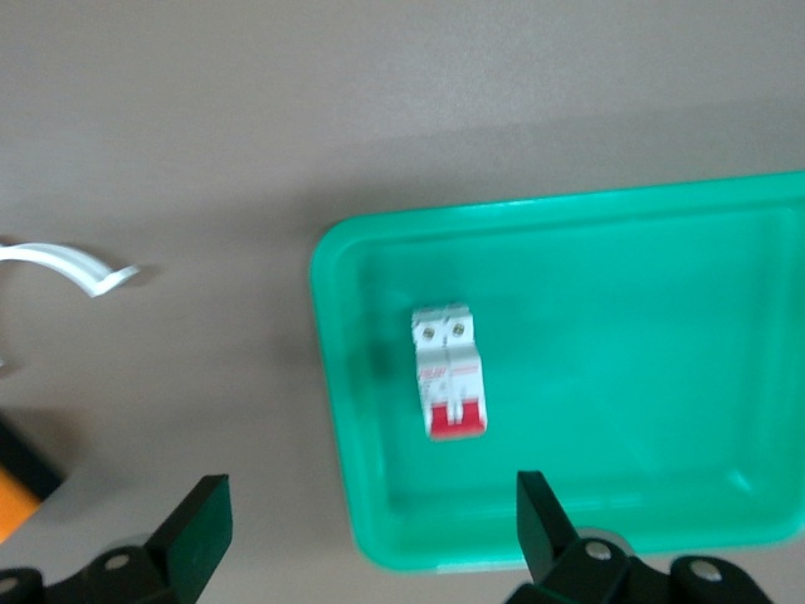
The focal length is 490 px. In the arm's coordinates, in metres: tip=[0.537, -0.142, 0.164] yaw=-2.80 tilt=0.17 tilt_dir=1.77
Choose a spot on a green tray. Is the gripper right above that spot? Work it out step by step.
Green tray: pixel (376, 530)
Going straight down, the gripper lands at: (392, 322)
Error right in the image ≈ -0.014 m
Error up in the image ≈ -0.156 m
Image right, in the arm's axes = (cos(yaw), sin(yaw)) = (cos(-2.80), sin(-2.80)) = (-0.942, -0.335)
Image up, in the arm's axes = (-sin(yaw), cos(yaw)) = (0.335, -0.942)
Move = error right × image right + error up × image up = -0.014 × (-0.942, -0.335) + (-0.156) × (0.335, -0.942) = (-0.039, 0.152) m
Target = tip + move = (0.537, -0.142) + (-0.039, 0.152) = (0.498, 0.010) m
Distance to move = √((-0.039)² + 0.152²) = 0.157 m
Lined up (within 0.02 m)? 0.157 ≥ 0.02, so no
